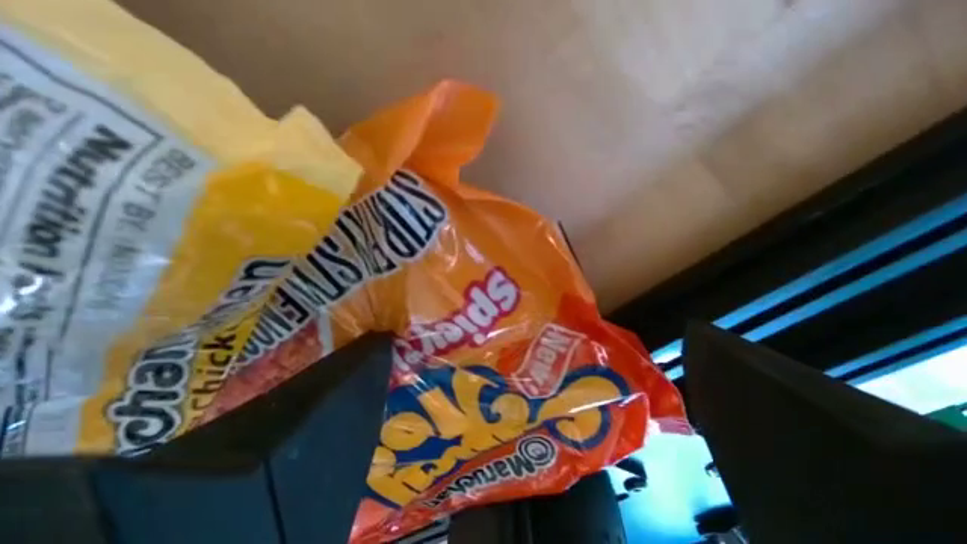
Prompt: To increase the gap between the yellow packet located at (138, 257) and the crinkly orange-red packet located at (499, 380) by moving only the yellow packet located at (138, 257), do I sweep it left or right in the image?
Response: Left.

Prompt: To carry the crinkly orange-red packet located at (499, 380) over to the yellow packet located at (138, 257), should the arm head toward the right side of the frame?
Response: No.

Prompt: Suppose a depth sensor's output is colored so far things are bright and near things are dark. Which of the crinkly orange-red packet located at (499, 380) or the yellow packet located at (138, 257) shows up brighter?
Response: The crinkly orange-red packet.

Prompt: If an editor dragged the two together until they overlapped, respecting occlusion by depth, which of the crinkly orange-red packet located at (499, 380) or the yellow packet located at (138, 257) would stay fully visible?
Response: The yellow packet.

